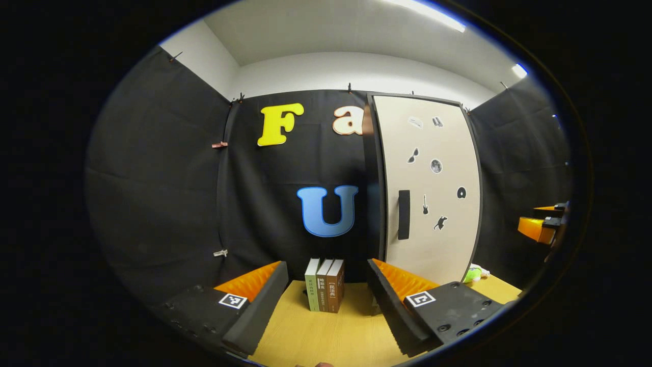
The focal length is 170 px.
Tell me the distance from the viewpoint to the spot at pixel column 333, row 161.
Depth: 36.1 in.

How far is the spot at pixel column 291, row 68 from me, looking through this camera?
I'd say 39.7 in.

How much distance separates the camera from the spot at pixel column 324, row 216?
I'd say 35.0 in.

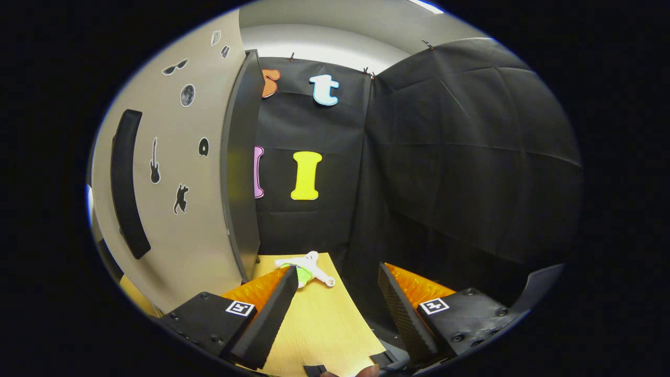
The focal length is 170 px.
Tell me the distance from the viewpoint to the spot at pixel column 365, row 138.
Depth: 40.4 in.

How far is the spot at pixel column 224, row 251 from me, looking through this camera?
I'd say 13.2 in.

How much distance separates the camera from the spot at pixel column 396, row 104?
I'd say 29.8 in.

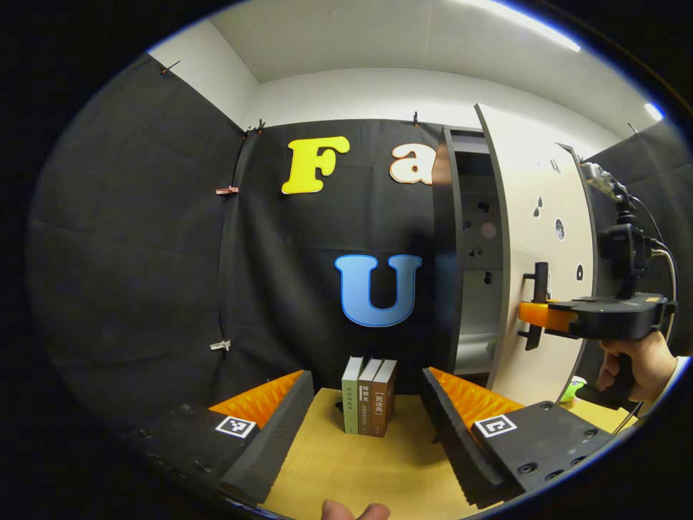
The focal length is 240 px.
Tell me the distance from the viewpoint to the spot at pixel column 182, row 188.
Depth: 24.1 in.

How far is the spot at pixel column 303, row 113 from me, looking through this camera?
I'd say 39.3 in.

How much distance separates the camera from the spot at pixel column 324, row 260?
I'd say 35.6 in.

